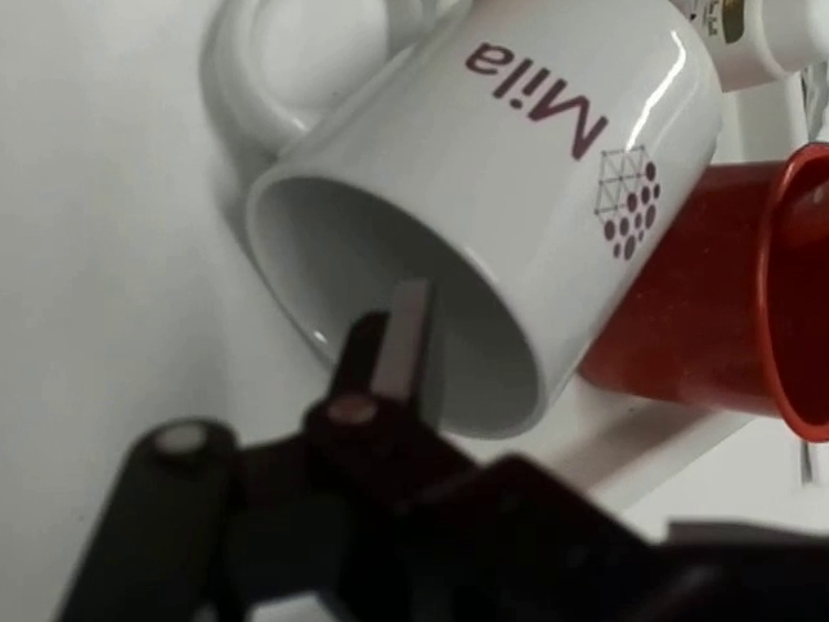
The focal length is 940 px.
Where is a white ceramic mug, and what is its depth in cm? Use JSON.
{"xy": [496, 174], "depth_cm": 18.4}
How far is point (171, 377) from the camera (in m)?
0.215
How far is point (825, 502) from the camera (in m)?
0.458
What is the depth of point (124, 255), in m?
0.208
